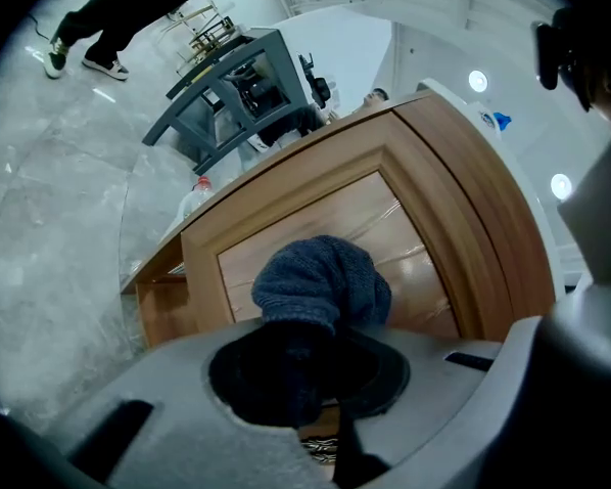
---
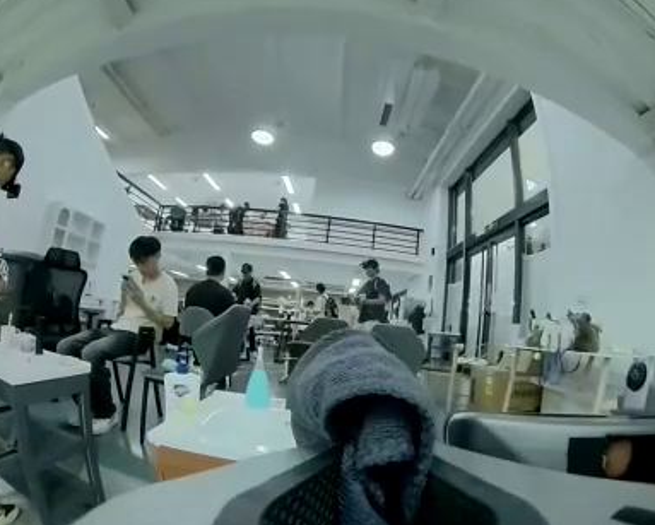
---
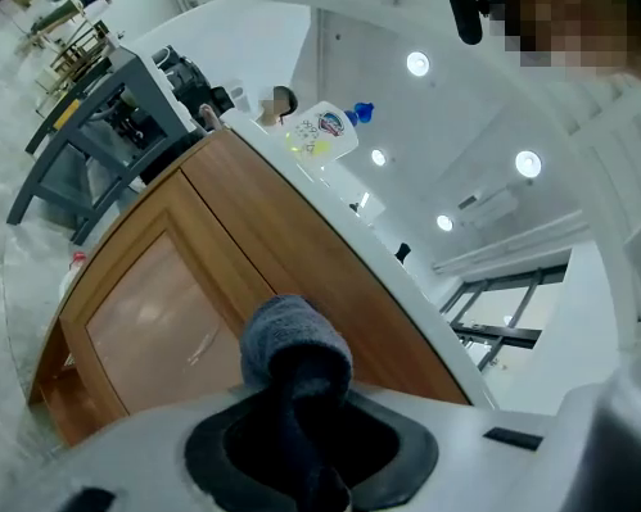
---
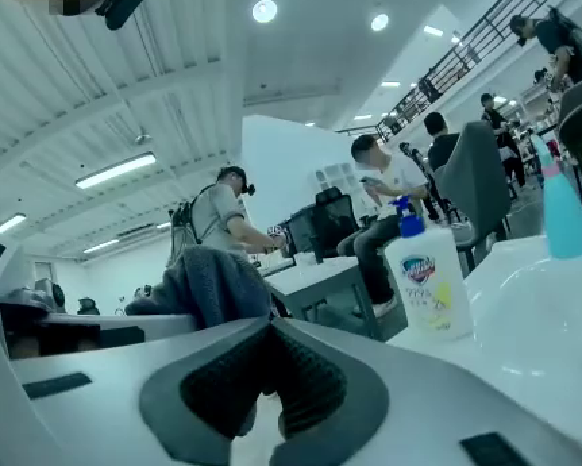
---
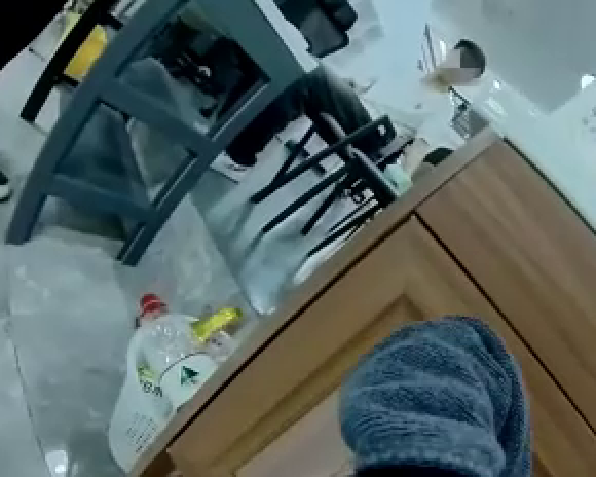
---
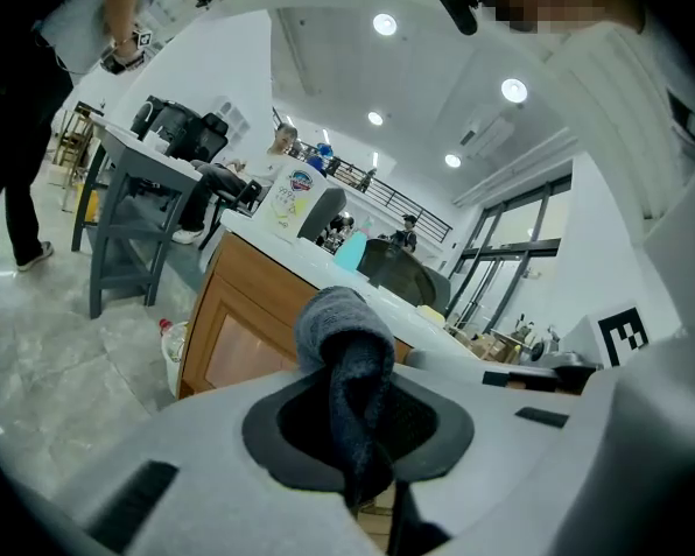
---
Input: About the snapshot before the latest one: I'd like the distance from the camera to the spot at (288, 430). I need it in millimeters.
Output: 195
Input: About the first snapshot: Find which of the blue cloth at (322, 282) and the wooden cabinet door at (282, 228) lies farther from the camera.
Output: wooden cabinet door
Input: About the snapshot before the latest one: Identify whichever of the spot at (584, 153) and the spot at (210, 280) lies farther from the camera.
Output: spot at (210, 280)
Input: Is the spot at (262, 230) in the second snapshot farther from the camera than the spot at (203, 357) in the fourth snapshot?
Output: Yes
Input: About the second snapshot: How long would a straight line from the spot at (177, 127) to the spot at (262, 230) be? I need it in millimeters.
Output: 3021
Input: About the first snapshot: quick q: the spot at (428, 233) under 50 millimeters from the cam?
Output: No
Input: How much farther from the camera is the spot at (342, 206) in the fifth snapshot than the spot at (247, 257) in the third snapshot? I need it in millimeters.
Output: 1378
